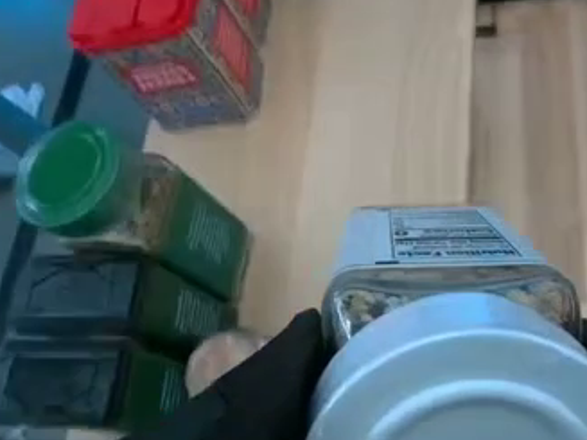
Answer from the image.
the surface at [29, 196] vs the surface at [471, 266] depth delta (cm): 13.6
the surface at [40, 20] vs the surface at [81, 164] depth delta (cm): 192.0
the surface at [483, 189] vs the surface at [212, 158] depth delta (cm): 9.3
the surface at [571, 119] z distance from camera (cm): 44.0
